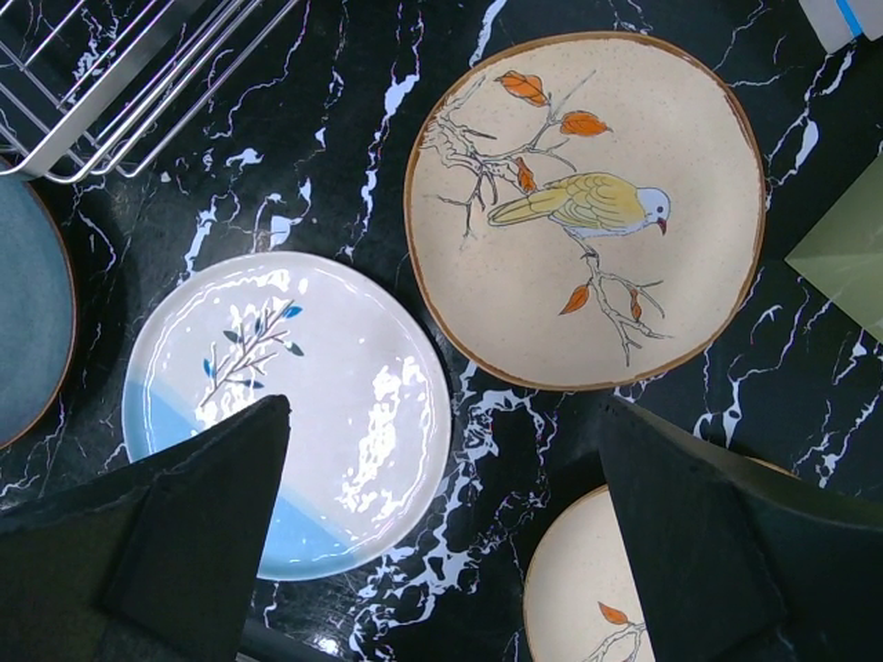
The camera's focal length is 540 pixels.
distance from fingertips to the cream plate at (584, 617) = 26.3 cm
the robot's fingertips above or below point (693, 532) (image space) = above
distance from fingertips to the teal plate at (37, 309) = 32.0 cm
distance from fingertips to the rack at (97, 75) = 33.6 cm
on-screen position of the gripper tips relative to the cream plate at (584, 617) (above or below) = above
